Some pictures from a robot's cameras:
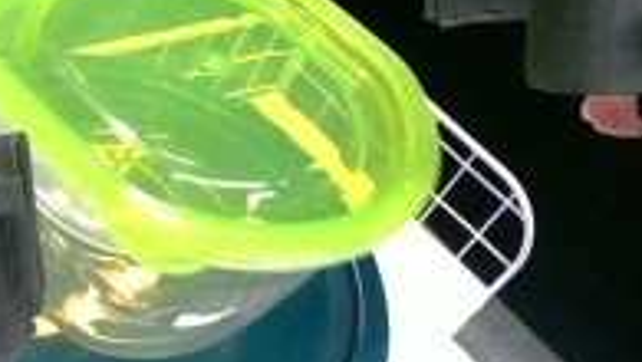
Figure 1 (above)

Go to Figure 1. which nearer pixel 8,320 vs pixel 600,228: Pixel 8,320.
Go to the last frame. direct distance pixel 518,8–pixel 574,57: 8.3 cm.
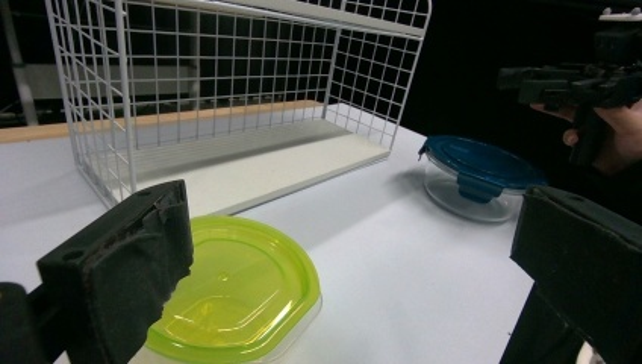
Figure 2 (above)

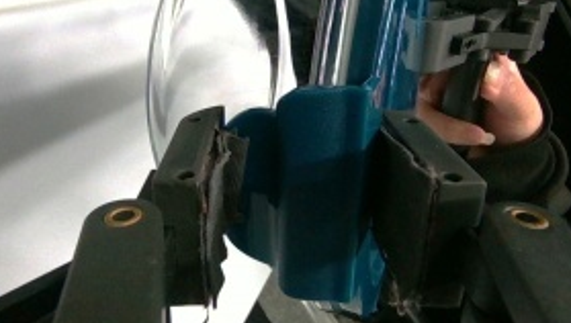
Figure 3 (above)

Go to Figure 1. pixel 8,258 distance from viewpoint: 8.2 cm.
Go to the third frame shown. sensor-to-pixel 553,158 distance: 34.6 cm.
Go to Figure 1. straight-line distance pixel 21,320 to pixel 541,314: 143.7 cm.
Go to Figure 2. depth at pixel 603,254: 6.5 cm.
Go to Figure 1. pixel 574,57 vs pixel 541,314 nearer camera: Pixel 574,57.
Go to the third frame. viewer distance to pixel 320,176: 9.6 cm.
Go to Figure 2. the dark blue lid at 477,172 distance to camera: 38.7 cm.
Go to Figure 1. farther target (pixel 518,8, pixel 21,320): Pixel 518,8.
